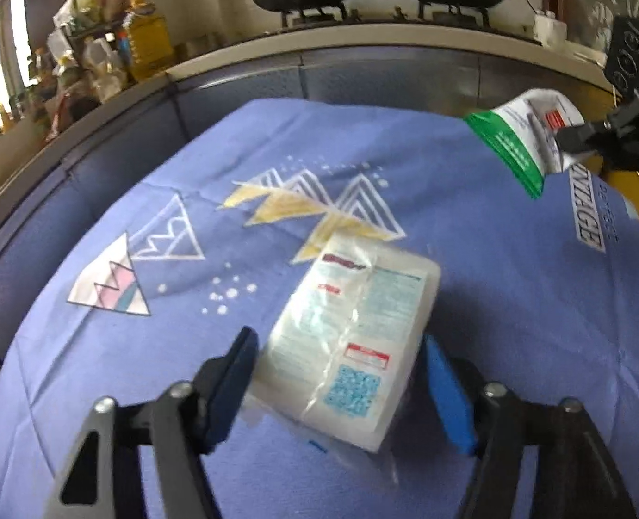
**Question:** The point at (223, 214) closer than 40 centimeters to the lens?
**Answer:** Yes.

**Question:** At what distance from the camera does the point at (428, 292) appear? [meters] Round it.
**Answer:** 0.11 meters.

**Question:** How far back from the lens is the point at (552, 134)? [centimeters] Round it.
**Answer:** 11 centimeters.

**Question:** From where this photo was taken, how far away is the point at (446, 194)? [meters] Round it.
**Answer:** 0.20 meters.

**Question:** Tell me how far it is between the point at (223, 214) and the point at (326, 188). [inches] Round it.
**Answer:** 3 inches.

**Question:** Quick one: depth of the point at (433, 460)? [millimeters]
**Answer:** 95 millimeters.

